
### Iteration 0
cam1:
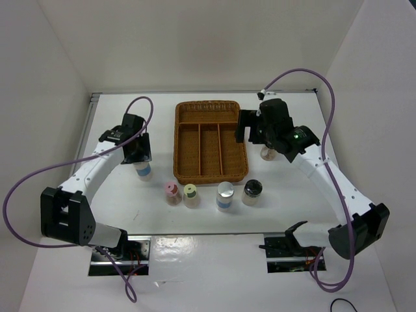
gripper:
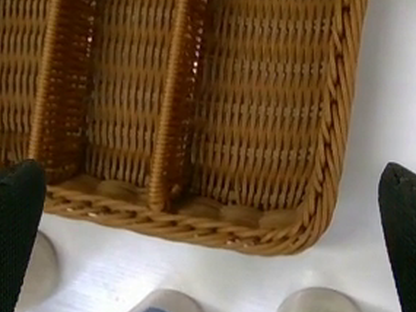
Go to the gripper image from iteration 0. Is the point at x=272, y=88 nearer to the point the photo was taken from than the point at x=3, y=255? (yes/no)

No


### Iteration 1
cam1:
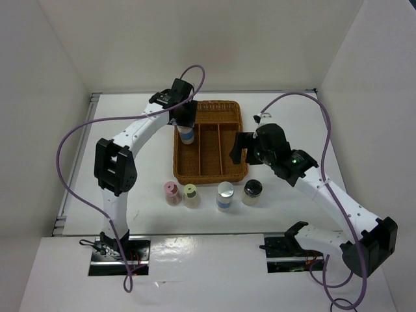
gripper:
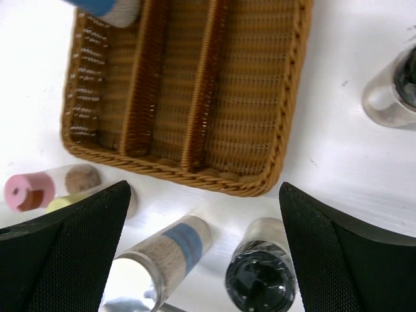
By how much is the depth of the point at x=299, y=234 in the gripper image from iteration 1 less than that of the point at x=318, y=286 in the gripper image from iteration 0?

275mm

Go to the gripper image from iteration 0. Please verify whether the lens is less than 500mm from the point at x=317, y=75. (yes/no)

Yes


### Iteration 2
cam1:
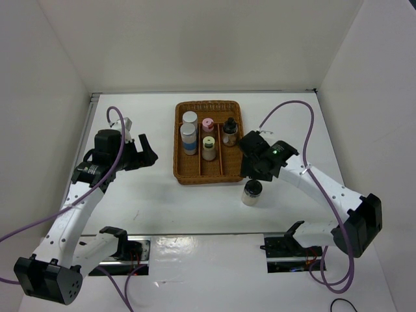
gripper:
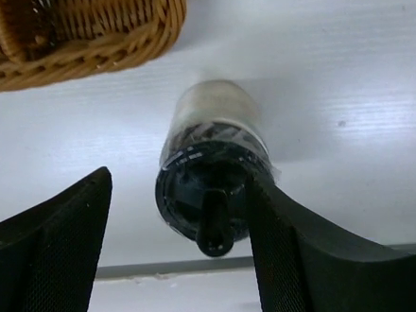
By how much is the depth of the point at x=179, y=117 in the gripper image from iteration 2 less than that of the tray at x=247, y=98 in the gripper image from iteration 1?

90mm

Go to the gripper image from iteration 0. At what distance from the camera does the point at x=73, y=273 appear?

437mm

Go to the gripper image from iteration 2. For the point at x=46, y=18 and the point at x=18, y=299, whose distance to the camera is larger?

The point at x=46, y=18

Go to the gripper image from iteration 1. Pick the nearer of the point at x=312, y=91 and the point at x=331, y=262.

The point at x=331, y=262

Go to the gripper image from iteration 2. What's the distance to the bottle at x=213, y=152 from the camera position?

178mm

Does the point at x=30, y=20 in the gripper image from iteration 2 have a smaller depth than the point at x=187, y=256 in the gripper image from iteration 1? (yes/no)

Yes

